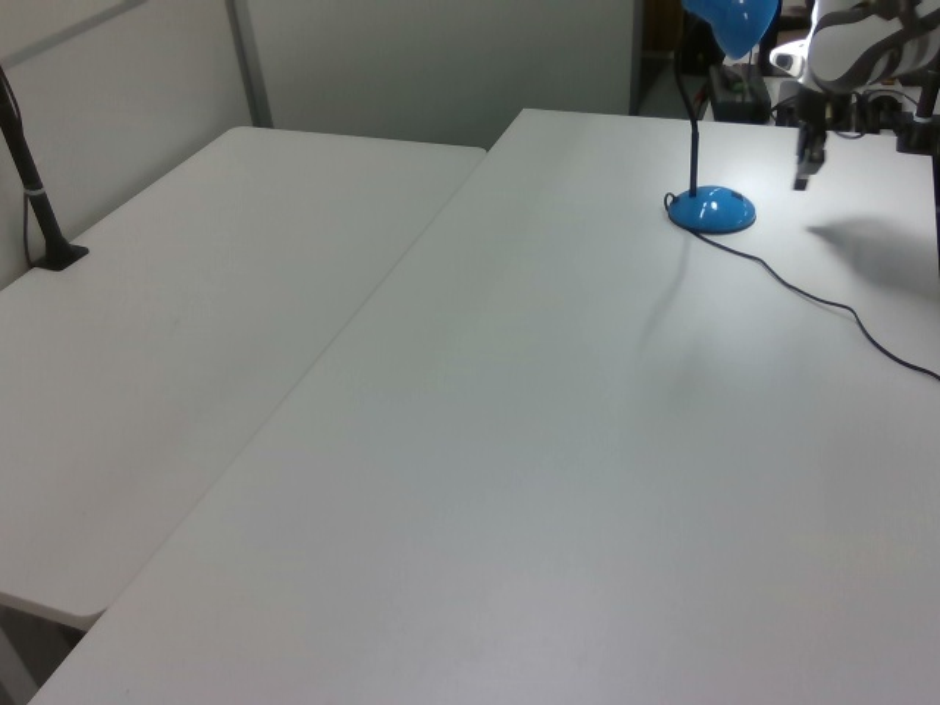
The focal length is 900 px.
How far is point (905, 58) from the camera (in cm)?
112.7
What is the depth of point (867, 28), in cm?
107.1
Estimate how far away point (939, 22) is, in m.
1.01
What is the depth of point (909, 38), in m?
1.04
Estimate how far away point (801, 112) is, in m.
1.31
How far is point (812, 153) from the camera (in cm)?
132.0
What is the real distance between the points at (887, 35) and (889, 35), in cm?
0.2
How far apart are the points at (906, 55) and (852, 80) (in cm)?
8.0
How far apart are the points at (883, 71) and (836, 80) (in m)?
0.06
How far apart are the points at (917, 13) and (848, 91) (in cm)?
13.2
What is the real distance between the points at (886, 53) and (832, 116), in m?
0.22
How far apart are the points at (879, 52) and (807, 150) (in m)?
0.28
